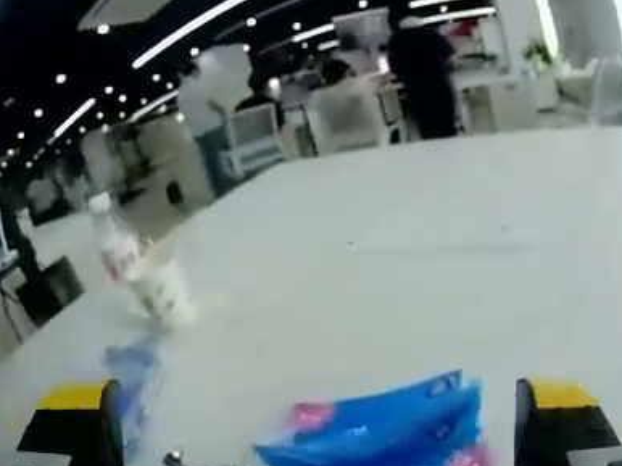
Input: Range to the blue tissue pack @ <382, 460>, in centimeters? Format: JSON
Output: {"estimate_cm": 15.9}
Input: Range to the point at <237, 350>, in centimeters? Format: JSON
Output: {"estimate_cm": 31.5}
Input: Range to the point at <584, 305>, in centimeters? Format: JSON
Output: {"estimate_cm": 21.8}
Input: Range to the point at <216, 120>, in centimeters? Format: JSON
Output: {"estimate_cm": 341.4}
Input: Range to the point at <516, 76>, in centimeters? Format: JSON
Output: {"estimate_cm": 229.1}
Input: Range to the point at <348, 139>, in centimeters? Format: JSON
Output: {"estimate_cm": 252.9}
